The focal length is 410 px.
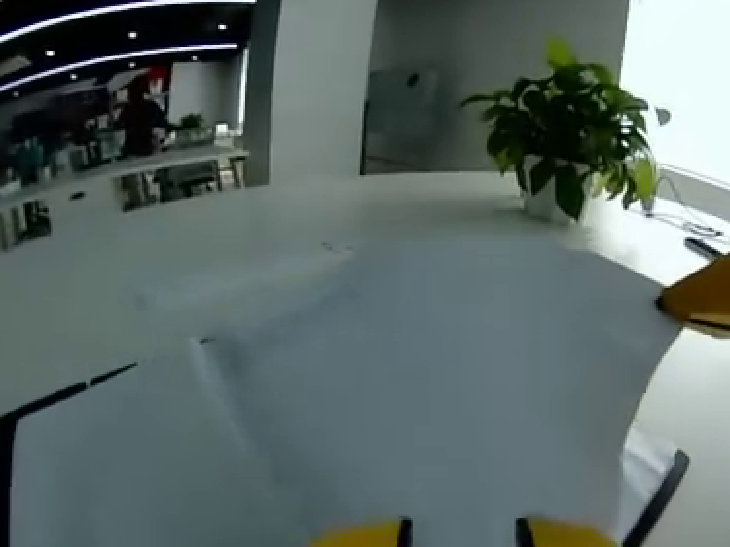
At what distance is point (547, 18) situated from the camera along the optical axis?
2.225 meters

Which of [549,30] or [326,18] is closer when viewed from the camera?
[549,30]

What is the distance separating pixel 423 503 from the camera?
166 mm

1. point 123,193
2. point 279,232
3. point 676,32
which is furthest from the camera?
point 123,193

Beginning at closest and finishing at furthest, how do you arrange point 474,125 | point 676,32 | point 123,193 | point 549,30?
point 676,32 < point 549,30 < point 474,125 < point 123,193

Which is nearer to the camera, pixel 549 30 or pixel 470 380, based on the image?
pixel 470 380

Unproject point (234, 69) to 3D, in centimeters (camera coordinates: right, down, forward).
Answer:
(-241.7, -351.9, 623.5)

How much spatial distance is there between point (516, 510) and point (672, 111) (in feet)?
8.052

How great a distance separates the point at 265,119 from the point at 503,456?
280.9 cm

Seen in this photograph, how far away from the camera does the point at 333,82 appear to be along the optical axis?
272.4 cm

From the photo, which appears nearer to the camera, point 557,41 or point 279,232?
point 279,232

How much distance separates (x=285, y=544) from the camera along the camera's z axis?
149 millimetres

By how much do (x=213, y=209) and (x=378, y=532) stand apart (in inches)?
31.68

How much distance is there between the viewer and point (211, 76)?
6.091 meters

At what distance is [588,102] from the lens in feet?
2.142

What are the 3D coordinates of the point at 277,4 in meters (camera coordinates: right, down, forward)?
(-0.714, -1.838, 2.344)

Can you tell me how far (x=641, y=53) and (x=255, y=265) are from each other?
8.167 feet

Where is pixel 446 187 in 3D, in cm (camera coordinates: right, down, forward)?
(20.4, -22.5, 103.6)

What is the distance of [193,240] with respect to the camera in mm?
602

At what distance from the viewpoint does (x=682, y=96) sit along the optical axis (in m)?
1.626

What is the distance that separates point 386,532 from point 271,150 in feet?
9.205

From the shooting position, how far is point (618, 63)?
1.903 metres

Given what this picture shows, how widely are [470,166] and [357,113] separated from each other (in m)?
0.944
